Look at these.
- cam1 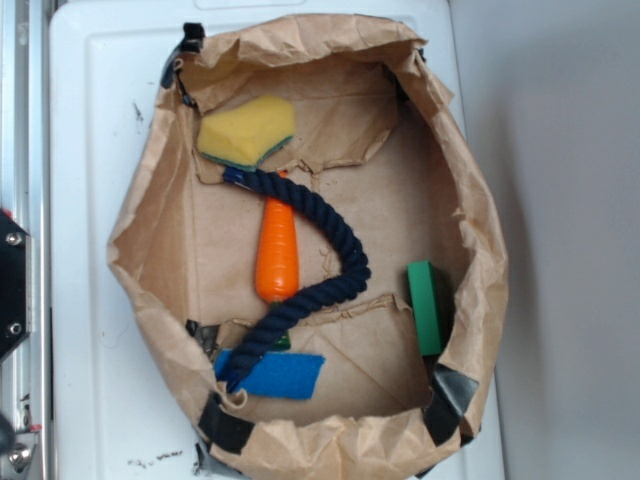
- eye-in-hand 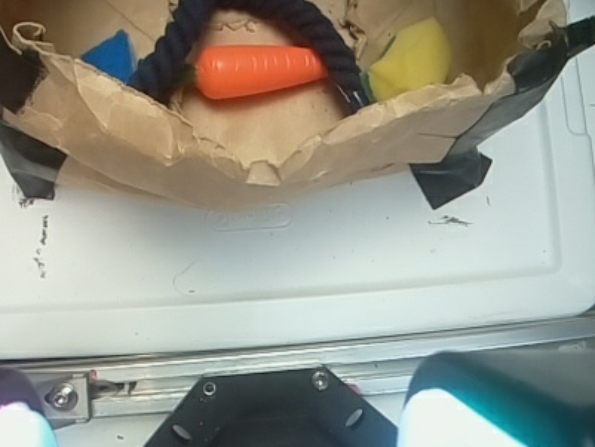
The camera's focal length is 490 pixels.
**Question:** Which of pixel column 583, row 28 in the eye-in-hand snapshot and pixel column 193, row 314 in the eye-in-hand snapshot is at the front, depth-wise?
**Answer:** pixel column 583, row 28 in the eye-in-hand snapshot

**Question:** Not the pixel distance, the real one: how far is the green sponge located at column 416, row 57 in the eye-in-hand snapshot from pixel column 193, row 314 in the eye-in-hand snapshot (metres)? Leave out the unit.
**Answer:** 0.183

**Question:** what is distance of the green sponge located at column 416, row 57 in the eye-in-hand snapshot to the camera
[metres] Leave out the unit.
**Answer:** 0.265

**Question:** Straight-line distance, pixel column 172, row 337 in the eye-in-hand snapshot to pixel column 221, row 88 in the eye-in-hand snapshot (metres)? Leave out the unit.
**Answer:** 0.142

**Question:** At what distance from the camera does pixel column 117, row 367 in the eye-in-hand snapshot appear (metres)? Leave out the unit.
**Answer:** 0.266

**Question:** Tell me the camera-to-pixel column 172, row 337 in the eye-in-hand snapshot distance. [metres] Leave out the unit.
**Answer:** 0.272

